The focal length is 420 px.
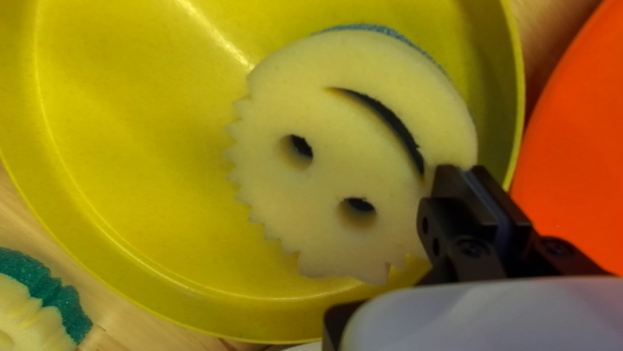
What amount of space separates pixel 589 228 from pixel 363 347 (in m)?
0.190

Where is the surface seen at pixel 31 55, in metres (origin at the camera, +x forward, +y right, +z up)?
(0.206, -0.140, 0.060)

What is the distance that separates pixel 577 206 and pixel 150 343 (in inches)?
11.16

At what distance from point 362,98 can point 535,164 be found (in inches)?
3.92

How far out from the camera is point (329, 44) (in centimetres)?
14.3

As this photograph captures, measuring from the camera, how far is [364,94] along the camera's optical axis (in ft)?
0.488

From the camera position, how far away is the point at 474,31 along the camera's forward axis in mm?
176

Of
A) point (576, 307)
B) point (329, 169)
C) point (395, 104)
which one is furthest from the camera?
point (329, 169)

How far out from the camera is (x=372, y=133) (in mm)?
152

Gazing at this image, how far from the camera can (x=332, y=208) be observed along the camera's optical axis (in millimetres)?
174

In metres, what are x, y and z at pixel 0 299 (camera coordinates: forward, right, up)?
(0.244, -0.192, -0.076)

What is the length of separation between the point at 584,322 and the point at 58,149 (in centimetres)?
24.8

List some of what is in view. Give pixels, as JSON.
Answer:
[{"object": "blue underside", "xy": [374, 29]}]

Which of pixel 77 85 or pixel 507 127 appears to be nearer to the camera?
pixel 507 127

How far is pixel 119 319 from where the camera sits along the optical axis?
289 mm

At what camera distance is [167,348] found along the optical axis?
0.295 m

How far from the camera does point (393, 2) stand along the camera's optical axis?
7.00 inches

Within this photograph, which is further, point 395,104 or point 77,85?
point 77,85
